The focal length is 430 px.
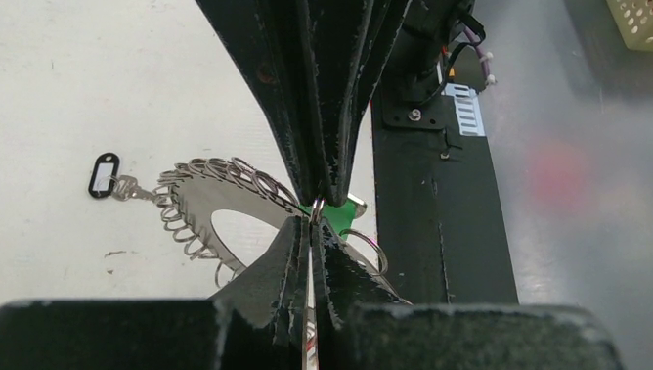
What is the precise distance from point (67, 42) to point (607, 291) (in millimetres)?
607

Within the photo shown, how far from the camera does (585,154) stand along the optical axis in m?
0.481

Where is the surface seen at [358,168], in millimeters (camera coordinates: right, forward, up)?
(32, 430, 16)

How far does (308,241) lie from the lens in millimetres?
119

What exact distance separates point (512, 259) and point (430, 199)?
0.094m

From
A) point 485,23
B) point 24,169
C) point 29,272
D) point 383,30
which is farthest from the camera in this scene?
point 485,23

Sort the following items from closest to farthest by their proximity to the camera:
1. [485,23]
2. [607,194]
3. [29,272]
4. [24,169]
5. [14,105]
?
[29,272], [24,169], [14,105], [607,194], [485,23]

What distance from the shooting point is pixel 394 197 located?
0.419m

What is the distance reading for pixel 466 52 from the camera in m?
0.528

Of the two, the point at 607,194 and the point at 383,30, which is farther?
the point at 607,194

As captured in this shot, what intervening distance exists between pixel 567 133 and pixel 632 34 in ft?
0.650

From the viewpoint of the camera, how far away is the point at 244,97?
0.449m

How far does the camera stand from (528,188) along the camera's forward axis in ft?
1.473

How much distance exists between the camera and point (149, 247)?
360 millimetres

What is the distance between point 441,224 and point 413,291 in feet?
0.245

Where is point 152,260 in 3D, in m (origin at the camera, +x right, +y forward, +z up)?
(-0.147, 0.355, -0.064)

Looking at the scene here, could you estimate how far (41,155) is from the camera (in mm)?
388

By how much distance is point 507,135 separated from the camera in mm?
479

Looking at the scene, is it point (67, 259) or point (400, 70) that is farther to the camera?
point (400, 70)

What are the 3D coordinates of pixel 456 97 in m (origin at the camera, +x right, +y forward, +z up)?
(0.150, 0.493, 0.102)

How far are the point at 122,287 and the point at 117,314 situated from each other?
351 millimetres

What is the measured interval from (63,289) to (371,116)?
330 mm

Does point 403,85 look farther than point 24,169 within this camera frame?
Yes
